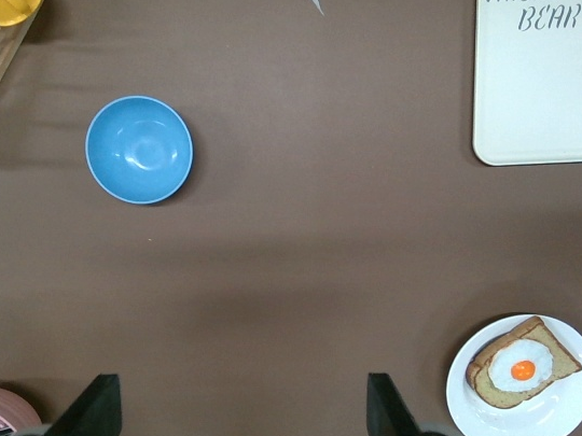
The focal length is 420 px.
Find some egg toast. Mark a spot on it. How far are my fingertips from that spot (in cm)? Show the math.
Where the fingertips would meet: at (245, 381), depth ~ 16.4 cm
Egg toast: at (532, 329), depth ~ 57.9 cm
Ahead = object depth - fingertip depth = 57.9 - 16.4 = 41.5 cm
Right of the fingertips ~ 37.5 cm
Down from the fingertips ~ 8.6 cm
Straight-line distance = sqrt(ahead**2 + right**2 + down**2) = sqrt(41.5**2 + 37.5**2 + 8.6**2) = 56.6 cm
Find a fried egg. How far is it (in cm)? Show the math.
Position in the image: (523, 364)
Edge pixels: (492, 383), (548, 349)
Size in pixels = sqrt((548 - 492)**2 + (383 - 349)**2) = 66 px
Actual size ~ 9.0 cm
Depth = focal length * actual size / size in pixels = 420 * 9.0 / 66 = 57.3 cm
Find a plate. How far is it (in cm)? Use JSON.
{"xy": [544, 419], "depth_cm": 63.4}
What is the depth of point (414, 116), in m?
0.57
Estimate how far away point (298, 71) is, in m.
0.56
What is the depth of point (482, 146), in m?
0.58
